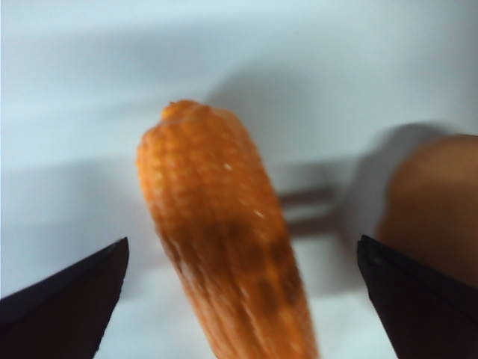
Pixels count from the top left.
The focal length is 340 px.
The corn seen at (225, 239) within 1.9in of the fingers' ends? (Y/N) Y
